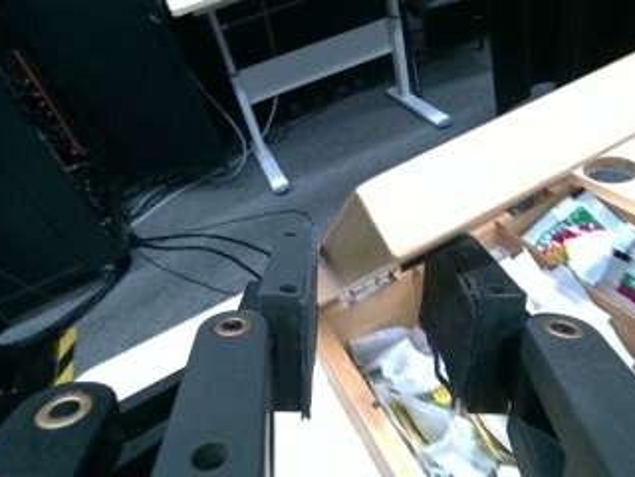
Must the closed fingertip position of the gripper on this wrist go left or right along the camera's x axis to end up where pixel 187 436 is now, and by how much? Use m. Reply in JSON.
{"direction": "left", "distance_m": 0.029}

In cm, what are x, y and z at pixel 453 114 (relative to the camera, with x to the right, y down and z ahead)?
(60.9, -55.6, 190.1)

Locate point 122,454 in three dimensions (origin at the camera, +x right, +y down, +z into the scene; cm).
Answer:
(-2.7, 3.0, 6.1)

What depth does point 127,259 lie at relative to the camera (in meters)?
1.60

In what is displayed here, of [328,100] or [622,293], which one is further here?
[328,100]

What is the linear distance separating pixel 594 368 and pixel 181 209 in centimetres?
187.6

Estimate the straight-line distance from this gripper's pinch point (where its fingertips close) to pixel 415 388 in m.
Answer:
0.15

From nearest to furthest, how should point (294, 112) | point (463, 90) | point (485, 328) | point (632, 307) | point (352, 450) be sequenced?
1. point (485, 328)
2. point (632, 307)
3. point (352, 450)
4. point (463, 90)
5. point (294, 112)

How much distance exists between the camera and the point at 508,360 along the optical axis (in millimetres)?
76

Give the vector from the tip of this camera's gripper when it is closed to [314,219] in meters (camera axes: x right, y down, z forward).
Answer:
(-0.024, -0.076, 1.436)

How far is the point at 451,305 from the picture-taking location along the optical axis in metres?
0.09

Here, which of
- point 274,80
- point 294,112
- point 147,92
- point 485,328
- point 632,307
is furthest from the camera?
point 294,112

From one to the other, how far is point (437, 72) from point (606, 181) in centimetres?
208.8

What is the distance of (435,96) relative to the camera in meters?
2.08

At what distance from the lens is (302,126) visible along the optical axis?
2.17 metres

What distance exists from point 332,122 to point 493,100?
0.76 meters

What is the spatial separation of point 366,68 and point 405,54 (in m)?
0.44

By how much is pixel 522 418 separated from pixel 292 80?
1.97 meters

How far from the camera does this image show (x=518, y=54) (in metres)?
1.35

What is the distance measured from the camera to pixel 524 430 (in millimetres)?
70

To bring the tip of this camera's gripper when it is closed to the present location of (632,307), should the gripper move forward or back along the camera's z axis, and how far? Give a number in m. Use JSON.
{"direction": "forward", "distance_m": 0.113}

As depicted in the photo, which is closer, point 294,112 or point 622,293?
point 622,293

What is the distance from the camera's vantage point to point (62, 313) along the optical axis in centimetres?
147.0

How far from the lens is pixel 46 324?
1.44 metres

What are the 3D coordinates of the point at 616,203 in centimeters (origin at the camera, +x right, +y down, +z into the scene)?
(20.2, -2.4, 28.2)

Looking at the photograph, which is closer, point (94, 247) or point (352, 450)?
point (352, 450)

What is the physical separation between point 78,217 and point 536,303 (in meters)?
1.49
